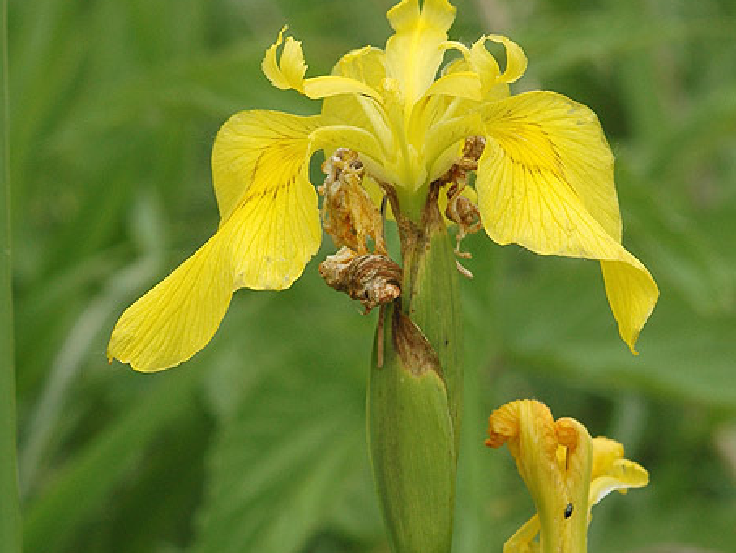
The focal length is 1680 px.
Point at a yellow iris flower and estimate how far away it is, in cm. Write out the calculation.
Pixel: (399, 156)
Edge pixels: (122, 317), (594, 122)
Span in the image = √((594 − 122)² + (317 − 122)²) = 511 px
Actual span ≈ 8.5 cm
Depth = focal length × actual span / span in the image = 1680 × 8.5 / 511 = 27.9 cm
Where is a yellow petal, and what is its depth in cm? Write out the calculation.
Pixel: (561, 195)
Edge pixels: (500, 101), (642, 325)
Span in the image = √((642 − 500)² + (325 − 101)²) = 265 px
Actual span ≈ 4.3 cm
Depth = focal length × actual span / span in the image = 1680 × 4.3 / 265 = 27.3 cm
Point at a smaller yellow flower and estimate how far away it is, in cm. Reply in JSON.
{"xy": [560, 493], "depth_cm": 28.4}
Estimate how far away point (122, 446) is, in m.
0.418
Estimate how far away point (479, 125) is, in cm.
27.7
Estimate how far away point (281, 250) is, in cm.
26.9
